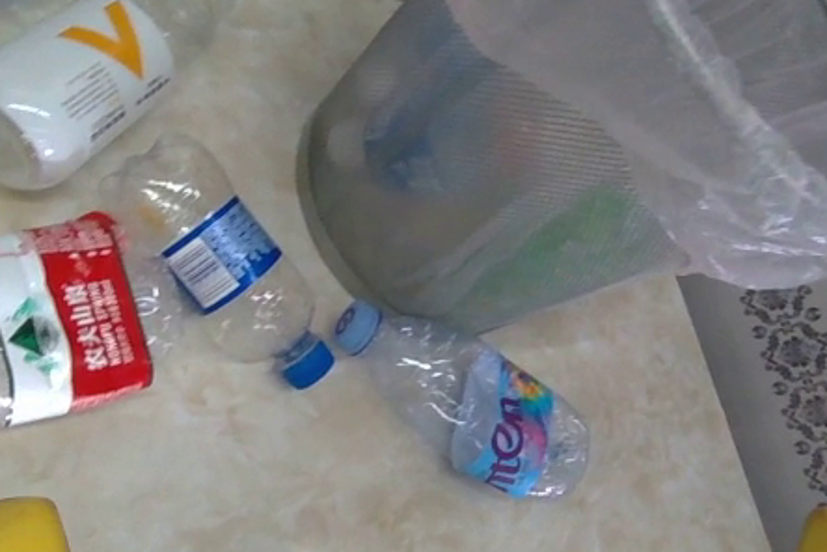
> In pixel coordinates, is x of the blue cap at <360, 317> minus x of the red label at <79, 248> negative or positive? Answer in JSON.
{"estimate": "positive"}
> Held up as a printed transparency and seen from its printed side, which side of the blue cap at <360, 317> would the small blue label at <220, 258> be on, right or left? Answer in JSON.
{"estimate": "left"}
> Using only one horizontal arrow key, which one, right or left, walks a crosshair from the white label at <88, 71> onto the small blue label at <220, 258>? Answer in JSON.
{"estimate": "right"}
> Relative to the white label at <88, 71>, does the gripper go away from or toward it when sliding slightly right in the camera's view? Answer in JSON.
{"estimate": "away from"}
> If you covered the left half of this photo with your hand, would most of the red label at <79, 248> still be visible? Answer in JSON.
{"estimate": "no"}
